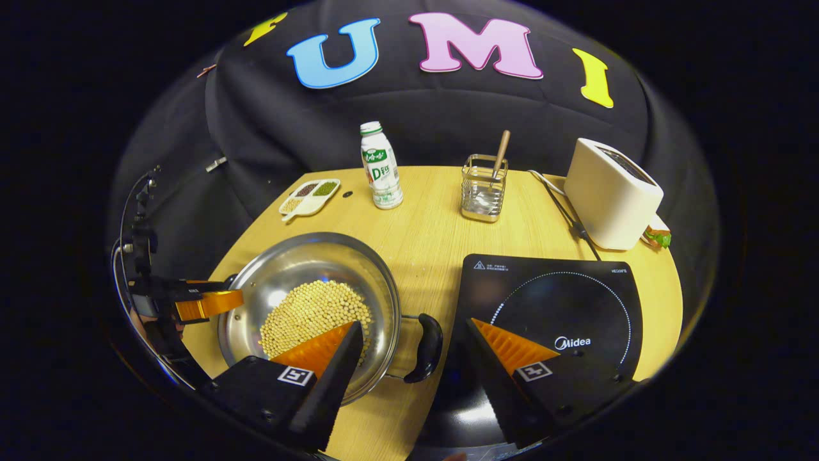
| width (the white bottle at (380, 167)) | 2.4 inches |
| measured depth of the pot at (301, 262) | 11.3 inches |
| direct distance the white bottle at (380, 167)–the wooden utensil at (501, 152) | 9.6 inches |
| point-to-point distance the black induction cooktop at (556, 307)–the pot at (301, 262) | 14.2 inches |
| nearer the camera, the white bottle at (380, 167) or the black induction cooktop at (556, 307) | the black induction cooktop |
